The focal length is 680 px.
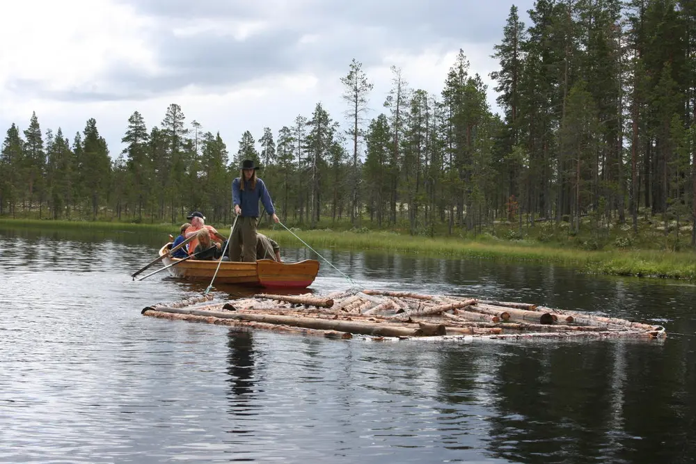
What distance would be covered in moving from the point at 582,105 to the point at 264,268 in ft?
129

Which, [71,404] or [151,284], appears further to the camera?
[151,284]

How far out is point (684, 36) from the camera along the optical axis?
56938mm

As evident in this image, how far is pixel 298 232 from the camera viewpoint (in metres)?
62.6

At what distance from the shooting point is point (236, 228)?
69.7ft

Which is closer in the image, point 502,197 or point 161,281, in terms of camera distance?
point 161,281

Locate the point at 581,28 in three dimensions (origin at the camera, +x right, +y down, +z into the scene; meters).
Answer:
(20.65, -18.04, 60.22)

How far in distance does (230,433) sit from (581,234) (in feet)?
168

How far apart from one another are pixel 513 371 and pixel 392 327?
9.40 feet

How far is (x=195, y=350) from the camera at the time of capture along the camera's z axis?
1152cm

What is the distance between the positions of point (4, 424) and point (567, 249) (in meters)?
43.6

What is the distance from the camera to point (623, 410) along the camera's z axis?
8.73m

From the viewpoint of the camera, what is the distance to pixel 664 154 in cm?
5334

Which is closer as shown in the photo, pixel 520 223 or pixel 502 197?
pixel 520 223

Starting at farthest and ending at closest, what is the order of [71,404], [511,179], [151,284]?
[511,179], [151,284], [71,404]

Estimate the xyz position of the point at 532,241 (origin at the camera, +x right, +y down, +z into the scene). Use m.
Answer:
(14.54, 0.77, 53.56)

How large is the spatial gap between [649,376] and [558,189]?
52.2m

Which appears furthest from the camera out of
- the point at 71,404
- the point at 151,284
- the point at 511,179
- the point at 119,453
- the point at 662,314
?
the point at 511,179

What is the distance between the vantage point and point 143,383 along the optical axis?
927cm

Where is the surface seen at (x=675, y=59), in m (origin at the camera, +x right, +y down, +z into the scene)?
(27.25, -14.36, 56.66)

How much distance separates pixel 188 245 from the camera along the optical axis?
1016 inches

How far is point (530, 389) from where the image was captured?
9.55 meters

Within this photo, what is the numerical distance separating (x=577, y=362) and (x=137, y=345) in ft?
24.8
